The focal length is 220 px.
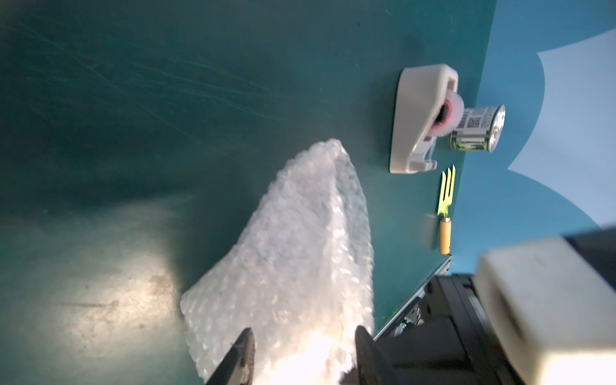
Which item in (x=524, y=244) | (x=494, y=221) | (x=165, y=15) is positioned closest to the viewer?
(x=524, y=244)

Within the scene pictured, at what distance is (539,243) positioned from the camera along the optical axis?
71 mm

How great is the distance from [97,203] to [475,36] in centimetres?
56.5

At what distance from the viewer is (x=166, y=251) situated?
139mm

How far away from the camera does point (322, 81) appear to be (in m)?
0.19

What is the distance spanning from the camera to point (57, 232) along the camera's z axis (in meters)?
0.10

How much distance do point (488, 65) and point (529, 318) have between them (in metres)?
0.57

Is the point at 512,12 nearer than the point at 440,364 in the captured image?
No

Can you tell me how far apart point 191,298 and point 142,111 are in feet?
0.36

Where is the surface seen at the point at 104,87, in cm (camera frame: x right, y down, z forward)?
(-9.7, -4.9, 10.3)

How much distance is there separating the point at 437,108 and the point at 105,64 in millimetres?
279

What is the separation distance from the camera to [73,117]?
9.9cm

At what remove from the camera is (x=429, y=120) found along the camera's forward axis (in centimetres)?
24.5

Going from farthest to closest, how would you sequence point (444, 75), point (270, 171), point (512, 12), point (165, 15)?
point (512, 12), point (444, 75), point (270, 171), point (165, 15)

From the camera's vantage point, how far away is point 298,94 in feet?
0.57

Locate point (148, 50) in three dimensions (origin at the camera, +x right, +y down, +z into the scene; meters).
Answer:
(-0.080, -0.070, 0.110)

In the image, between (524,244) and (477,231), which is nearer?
(524,244)

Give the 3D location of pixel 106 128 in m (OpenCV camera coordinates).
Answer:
(-0.099, -0.032, 0.107)

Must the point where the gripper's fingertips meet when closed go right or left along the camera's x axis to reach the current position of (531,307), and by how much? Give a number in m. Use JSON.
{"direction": "right", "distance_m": 0.066}

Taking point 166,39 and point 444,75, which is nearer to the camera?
point 166,39

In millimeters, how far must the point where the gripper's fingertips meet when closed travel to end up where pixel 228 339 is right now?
60

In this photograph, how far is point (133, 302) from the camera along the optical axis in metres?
0.13

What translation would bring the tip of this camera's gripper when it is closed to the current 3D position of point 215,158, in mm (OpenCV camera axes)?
(-60, -74, 49)

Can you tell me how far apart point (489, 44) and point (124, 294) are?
2.177ft

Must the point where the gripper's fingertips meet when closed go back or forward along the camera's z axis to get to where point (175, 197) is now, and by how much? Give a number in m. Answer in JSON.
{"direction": "forward", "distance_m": 0.039}

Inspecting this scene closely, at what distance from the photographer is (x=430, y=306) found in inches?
5.71

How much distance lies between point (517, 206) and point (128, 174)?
2.269ft
